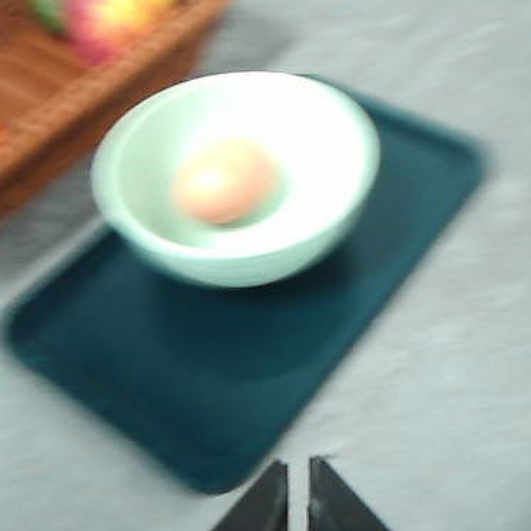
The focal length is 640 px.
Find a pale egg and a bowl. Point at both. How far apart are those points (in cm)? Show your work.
Pale egg: at (225, 178), depth ≈ 34.1 cm
Bowl: at (321, 138), depth ≈ 35.1 cm
Difference across the image ≈ 5.6 cm
Depth difference = 35.1 - 34.1 = 1.0 cm
Straight-line distance = √(difference across the image² + depth difference²) = √(5.6² + 1.0²) = 5.7 cm
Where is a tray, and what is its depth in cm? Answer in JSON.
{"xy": [201, 370], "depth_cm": 32.0}
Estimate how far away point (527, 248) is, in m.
0.361
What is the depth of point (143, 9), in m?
0.397
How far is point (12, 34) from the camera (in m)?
0.489
